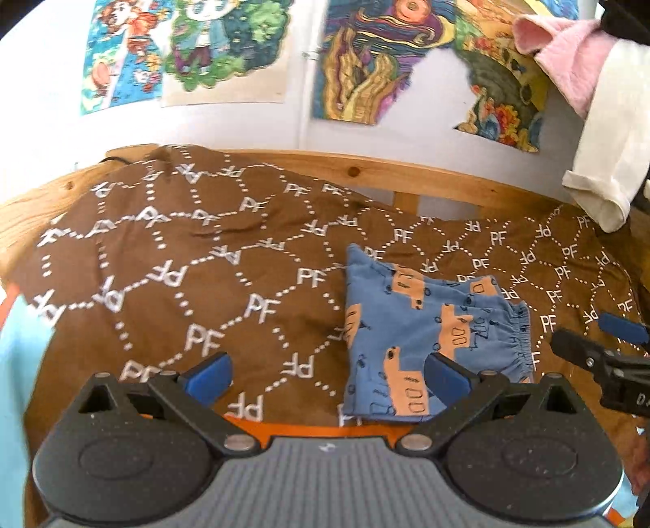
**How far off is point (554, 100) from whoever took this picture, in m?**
Maybe 0.486m.

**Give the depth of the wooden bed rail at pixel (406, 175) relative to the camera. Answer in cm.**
I'd estimate 52.2cm.

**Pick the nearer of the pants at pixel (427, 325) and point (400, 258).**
That would be the pants at pixel (427, 325).

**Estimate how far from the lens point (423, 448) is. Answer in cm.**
The camera is 5.8cm from point (423, 448).

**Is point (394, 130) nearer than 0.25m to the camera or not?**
no

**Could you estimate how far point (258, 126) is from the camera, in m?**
Maybe 0.520m.

